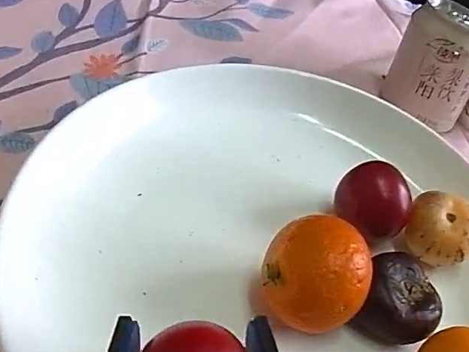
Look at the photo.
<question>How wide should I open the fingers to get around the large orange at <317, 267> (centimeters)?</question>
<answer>Around 4.2 centimeters</answer>
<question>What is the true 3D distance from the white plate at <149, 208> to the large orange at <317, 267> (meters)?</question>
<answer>Around 0.089 meters</answer>
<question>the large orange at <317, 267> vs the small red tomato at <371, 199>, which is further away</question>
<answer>The small red tomato</answer>
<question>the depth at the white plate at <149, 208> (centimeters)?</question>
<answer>Around 22.0 centimeters</answer>
